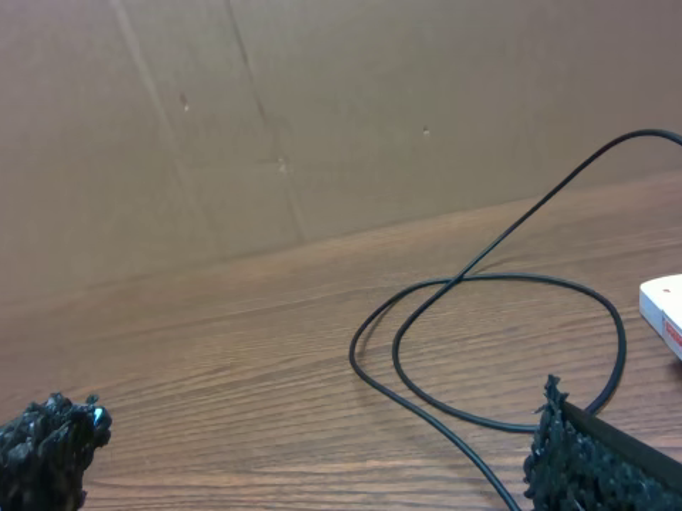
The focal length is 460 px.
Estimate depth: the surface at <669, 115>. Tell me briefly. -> It's about 54.1cm away.
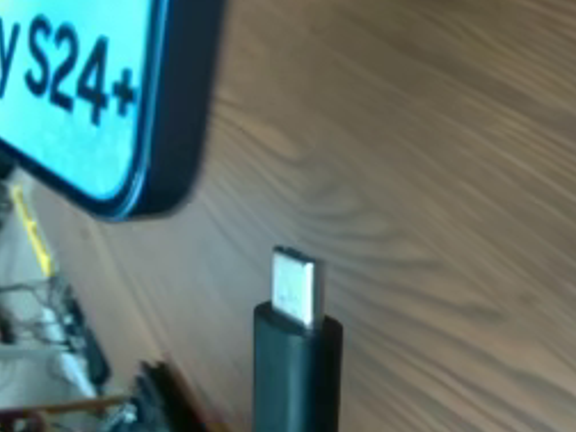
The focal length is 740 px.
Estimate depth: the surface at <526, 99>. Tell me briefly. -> It's about 34.4cm away.
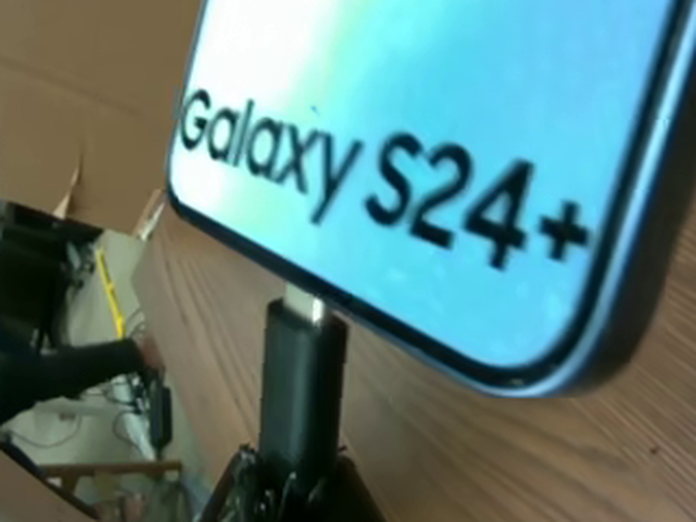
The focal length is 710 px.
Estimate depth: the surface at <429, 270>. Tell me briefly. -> It's about 6.2cm away.
